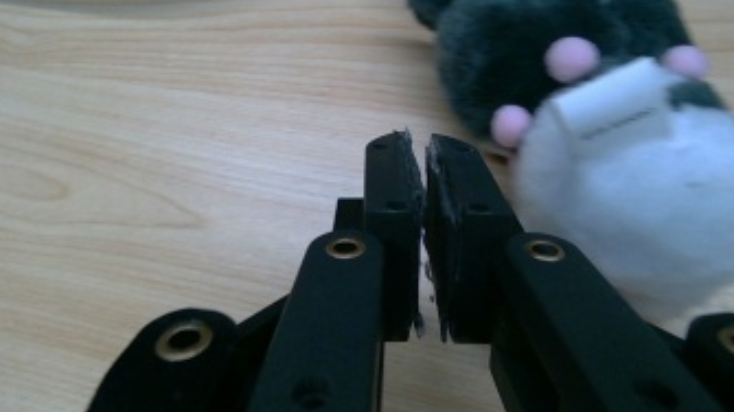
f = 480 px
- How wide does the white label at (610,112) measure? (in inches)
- Roughly 0.5in.
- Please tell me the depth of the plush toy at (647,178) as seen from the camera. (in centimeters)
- Approximately 8.5cm.
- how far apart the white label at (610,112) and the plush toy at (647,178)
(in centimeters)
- About 1.4cm.
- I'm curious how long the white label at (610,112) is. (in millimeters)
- Looks like 19mm.
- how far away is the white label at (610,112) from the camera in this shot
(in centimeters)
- The depth is 8.3cm.
